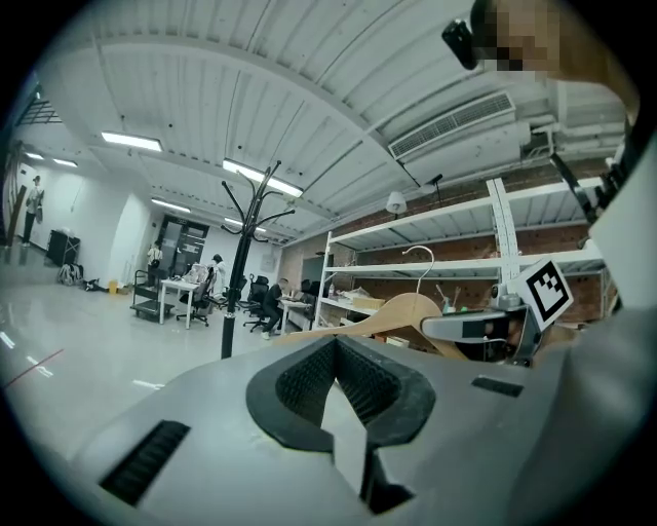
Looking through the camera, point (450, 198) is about 1.53m away.
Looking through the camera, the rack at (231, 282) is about 0.61m away.
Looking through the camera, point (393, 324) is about 0.20m away.
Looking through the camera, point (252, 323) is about 3.13m away.
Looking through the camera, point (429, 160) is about 1.32m away.
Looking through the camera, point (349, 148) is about 1.58m away.
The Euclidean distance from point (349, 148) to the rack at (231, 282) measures 1.84m.
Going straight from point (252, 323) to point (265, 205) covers 2.84m.
